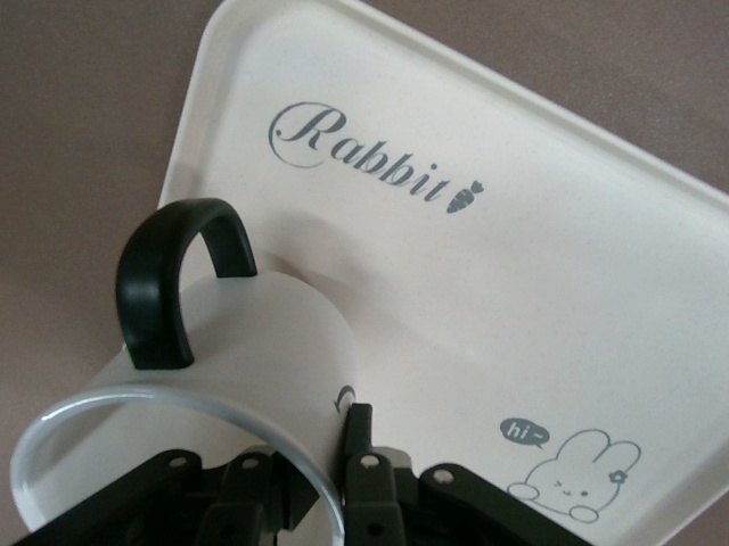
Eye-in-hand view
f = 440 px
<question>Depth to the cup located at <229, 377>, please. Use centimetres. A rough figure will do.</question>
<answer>11 centimetres.</answer>
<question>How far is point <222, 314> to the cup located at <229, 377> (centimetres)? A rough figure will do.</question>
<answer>3 centimetres.</answer>
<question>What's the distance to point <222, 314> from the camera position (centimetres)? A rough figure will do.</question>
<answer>14 centimetres.</answer>
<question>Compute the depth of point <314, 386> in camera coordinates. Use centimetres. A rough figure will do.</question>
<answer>13 centimetres.</answer>
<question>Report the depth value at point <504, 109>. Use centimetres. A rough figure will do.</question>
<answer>16 centimetres.</answer>
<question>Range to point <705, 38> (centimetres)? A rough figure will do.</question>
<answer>15 centimetres.</answer>
